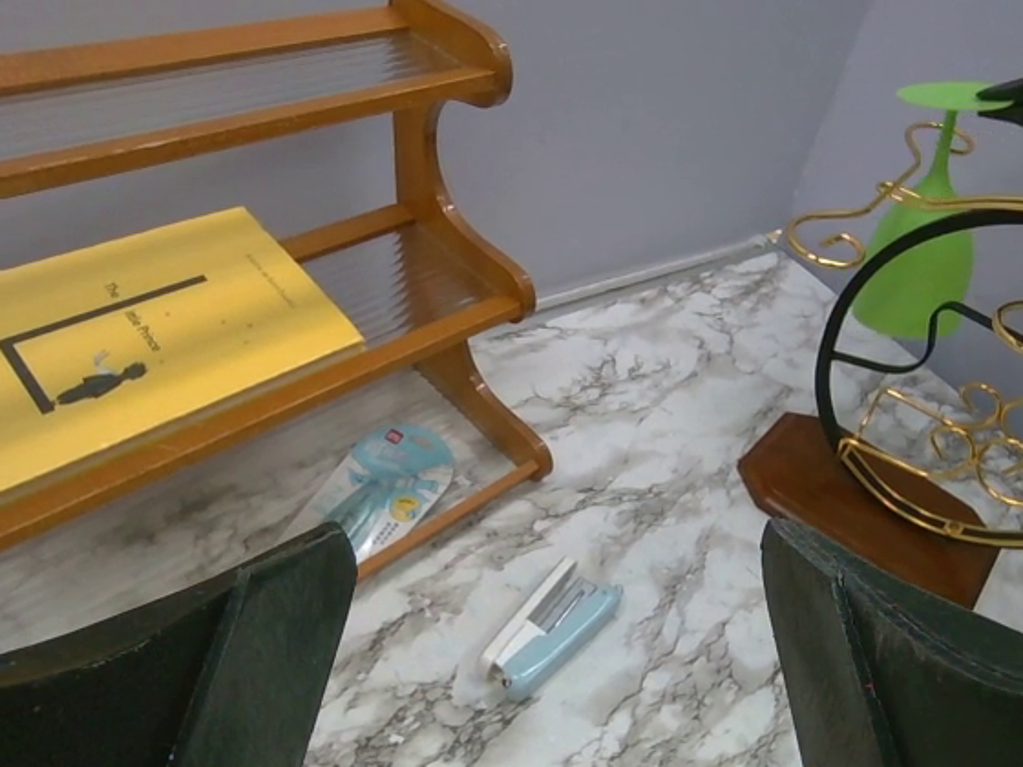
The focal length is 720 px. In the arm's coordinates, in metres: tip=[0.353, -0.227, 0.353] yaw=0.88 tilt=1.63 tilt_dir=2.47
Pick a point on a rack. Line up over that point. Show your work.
Rack: at (411, 55)
Spot straight below the gripper: below the image
Gap right in the image ≈ -0.091 m
Gap up in the image ≈ 0.360 m
Image right, in the arm's axes = (cos(yaw), sin(yaw)) = (cos(0.88), sin(0.88)) = (0.637, 0.771)
Image up, in the arm's axes = (-sin(yaw), cos(yaw)) = (-0.771, 0.637)
Move = gap right × image right + gap up × image up = -0.091 × (0.637, 0.771) + 0.360 × (-0.771, 0.637) = (-0.336, 0.159) m
New position = tip + move = (0.353, -0.227) + (-0.336, 0.159) = (0.017, -0.068) m
Distance to move = √((-0.336)² + 0.159²) = 0.372 m
Lined up to begin with (within 0.02 m)? 0.372 ≥ 0.02, so no
